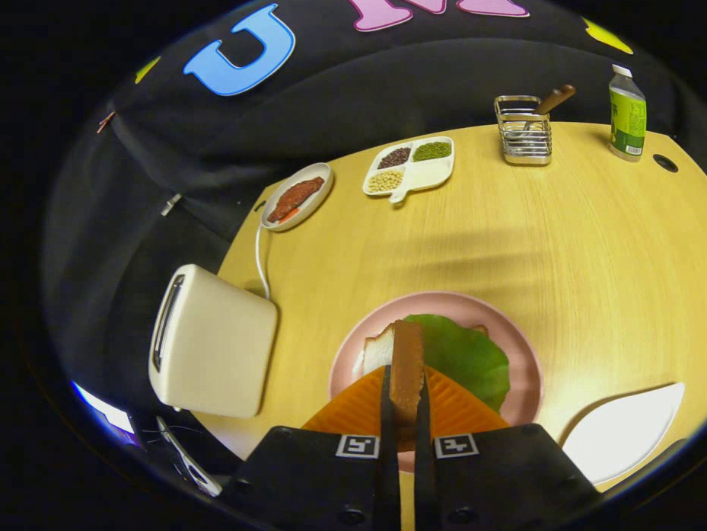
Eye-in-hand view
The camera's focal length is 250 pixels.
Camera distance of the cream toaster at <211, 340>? Along the camera's viewing axis, the cream toaster at <211, 340> is 262 millimetres out.
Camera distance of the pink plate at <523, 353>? Along the camera's viewing axis, the pink plate at <523, 353> is 148 millimetres out.
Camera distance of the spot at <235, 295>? Along the camera's viewing axis, the spot at <235, 295> is 307 millimetres out.
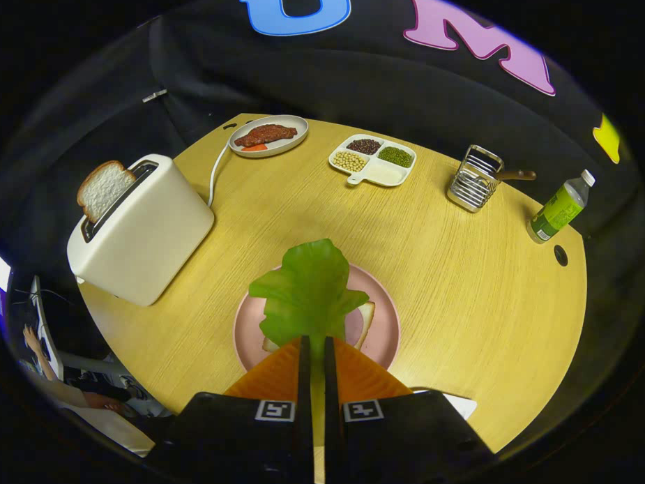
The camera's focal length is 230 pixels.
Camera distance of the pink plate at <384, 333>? Along the camera's viewing axis, the pink plate at <384, 333> is 241 millimetres out.
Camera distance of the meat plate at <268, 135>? Along the camera's viewing axis, the meat plate at <268, 135> is 500 millimetres out.
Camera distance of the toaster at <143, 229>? Along the camera's viewing axis, the toaster at <143, 229> is 231 millimetres out.
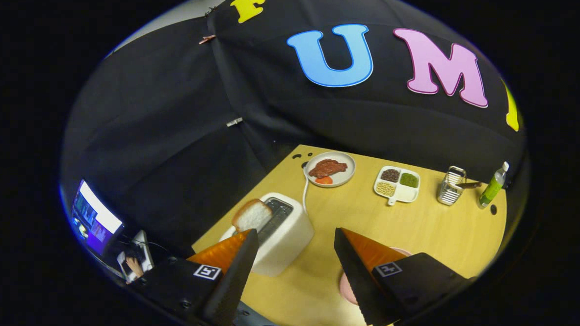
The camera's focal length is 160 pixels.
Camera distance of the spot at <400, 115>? Along the camera's viewing axis, the spot at <400, 115> is 463 millimetres out.
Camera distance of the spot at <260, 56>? Along the camera's viewing axis, the spot at <260, 56> is 593 millimetres out.
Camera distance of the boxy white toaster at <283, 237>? Along the camera's viewing axis, the boxy white toaster at <283, 237> is 286 millimetres out.
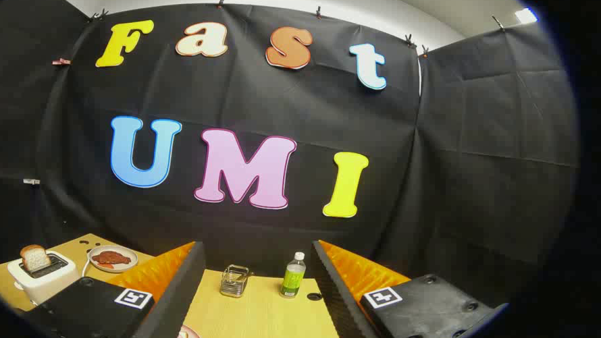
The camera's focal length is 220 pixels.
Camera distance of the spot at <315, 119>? Along the camera's viewing axis, the spot at <315, 119> is 819 millimetres out.
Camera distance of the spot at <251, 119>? Along the camera's viewing axis, the spot at <251, 119> is 769 millimetres out.
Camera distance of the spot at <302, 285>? Along the camera's viewing axis, the spot at <302, 285> is 730 millimetres out.
